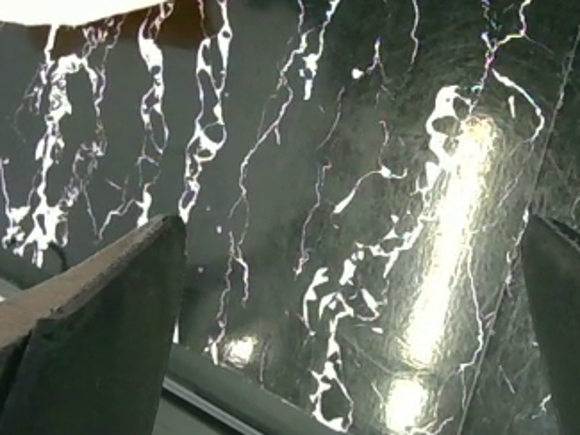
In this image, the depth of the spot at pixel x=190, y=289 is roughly 460 millimetres.
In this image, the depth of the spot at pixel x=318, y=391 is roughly 411 millimetres.
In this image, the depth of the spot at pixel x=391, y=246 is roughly 379 millimetres.
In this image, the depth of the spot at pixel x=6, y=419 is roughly 81 millimetres.
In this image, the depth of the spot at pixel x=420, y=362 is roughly 374 millimetres.
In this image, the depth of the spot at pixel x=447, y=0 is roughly 351 millimetres.
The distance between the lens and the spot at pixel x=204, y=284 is 453 millimetres.
